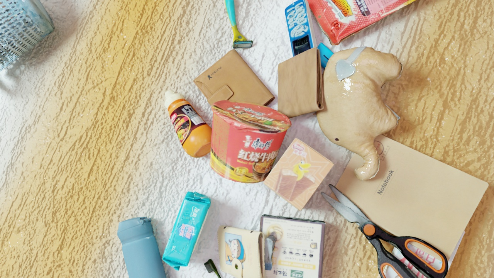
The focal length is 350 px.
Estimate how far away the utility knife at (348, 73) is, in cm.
65.9
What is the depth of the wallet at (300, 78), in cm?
64.5
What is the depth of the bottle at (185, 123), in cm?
68.2
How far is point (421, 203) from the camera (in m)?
0.60
